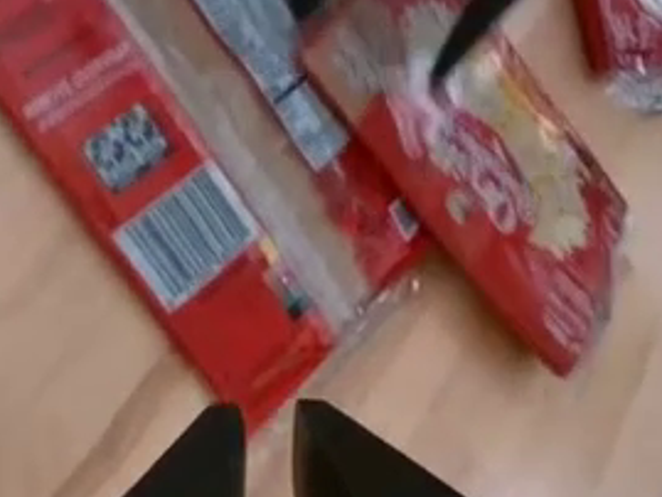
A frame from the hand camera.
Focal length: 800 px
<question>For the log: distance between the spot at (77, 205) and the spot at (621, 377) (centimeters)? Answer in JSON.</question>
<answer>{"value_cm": 25.4}</answer>
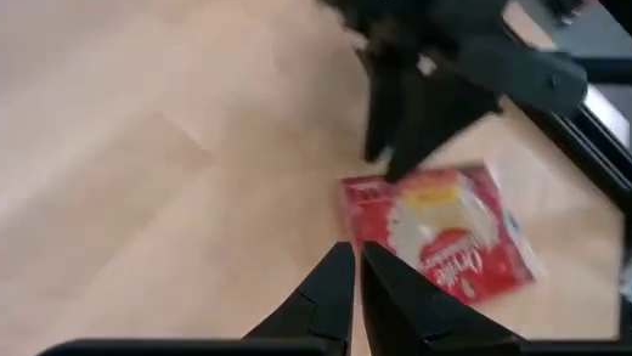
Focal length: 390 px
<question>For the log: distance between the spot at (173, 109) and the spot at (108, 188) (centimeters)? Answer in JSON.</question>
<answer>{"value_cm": 6.3}</answer>
